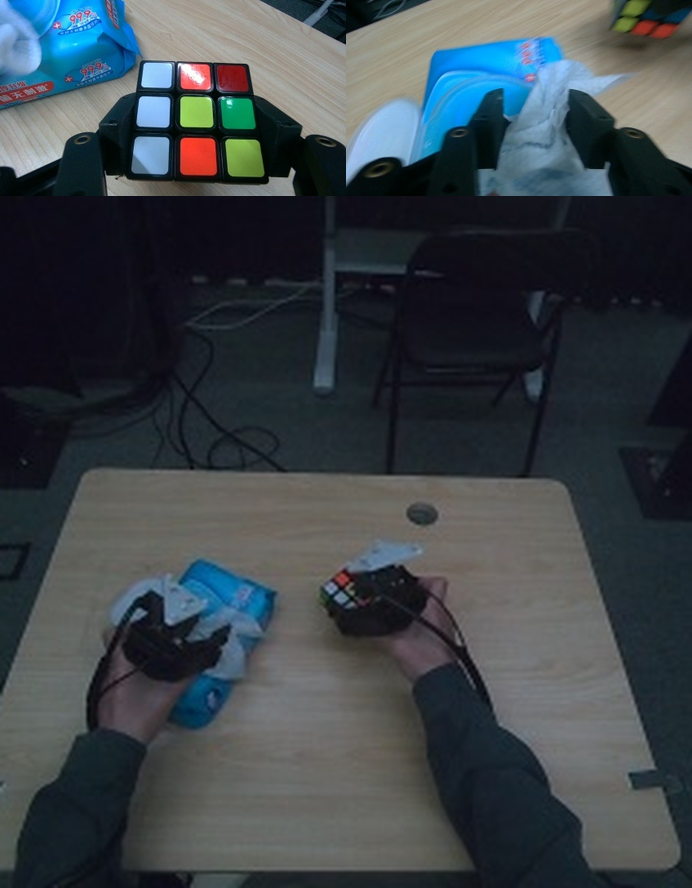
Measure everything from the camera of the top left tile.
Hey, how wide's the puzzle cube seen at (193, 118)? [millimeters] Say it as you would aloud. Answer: Forty-eight millimetres
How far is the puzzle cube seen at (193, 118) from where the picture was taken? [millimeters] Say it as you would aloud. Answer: Sixty-seven millimetres
